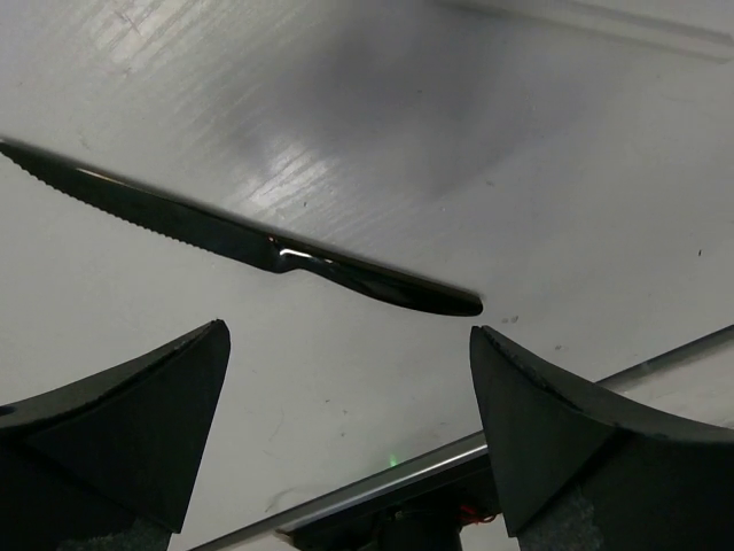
State the lateral offset of the black serrated knife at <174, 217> with respect to the gripper tips. No need to be exact. Answer in a sentence. With respect to the gripper tips, the lateral displacement of the black serrated knife is 8 cm to the left.
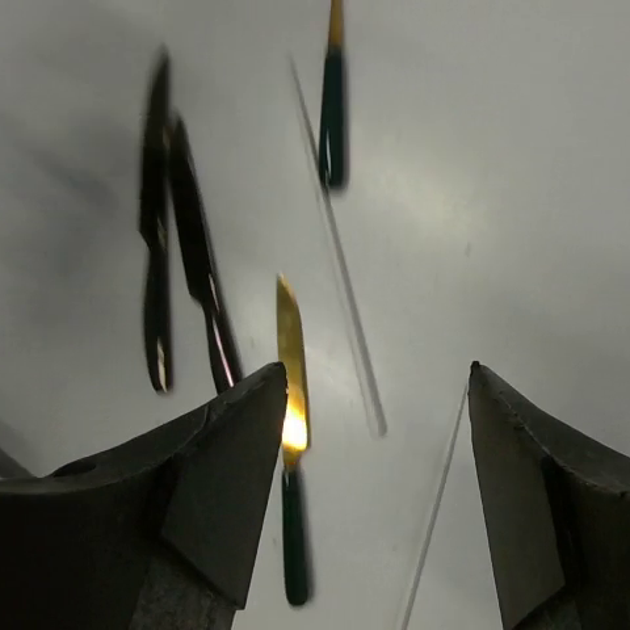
State the lateral offset of the glossy black handle at <297, 578> with respect to the gripper tips. No need to be exact. Answer in a sentence. With respect to the gripper tips, the lateral displacement of the glossy black handle at <297, 578> is 5 cm to the left.
